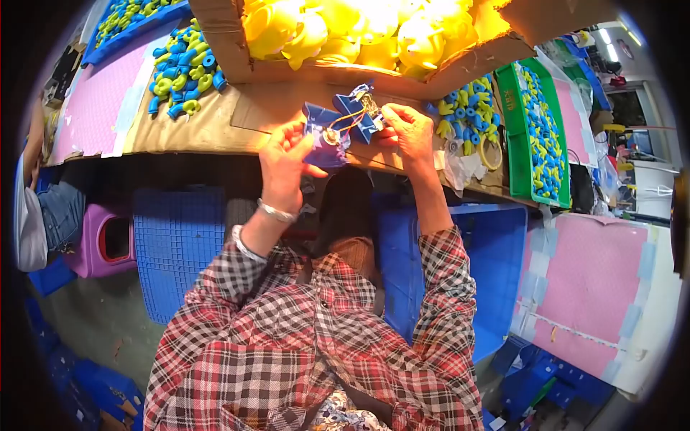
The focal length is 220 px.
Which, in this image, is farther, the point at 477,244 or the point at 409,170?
the point at 477,244

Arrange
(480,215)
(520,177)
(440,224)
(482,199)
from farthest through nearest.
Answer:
1. (482,199)
2. (480,215)
3. (520,177)
4. (440,224)

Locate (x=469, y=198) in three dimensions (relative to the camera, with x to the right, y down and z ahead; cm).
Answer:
(54.1, -11.6, 91.1)

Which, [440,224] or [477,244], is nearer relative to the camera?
[440,224]

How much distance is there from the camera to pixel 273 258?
1.544ft

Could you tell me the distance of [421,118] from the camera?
1.033 ft

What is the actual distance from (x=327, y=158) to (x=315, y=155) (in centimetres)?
2.0

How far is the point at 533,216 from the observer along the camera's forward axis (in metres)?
0.647

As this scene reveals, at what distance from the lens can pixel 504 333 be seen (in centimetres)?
67.9

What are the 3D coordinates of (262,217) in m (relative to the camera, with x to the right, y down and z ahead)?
(-0.115, -0.007, 0.264)

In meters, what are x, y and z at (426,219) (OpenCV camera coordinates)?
(0.119, -0.005, 0.343)

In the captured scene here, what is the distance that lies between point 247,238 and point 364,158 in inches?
9.45

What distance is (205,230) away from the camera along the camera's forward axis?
0.666 m

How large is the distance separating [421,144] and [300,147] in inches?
6.83

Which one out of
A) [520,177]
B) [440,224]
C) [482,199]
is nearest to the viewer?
[440,224]

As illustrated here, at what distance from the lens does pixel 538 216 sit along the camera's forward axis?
64.1cm

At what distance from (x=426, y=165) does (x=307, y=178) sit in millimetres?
850

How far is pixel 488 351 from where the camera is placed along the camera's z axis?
70.5 cm

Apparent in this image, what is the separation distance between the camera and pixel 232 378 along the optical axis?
0.145 m

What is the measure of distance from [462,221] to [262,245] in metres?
0.788

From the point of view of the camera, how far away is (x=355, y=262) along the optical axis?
20.45 inches

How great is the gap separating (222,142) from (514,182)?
0.659m
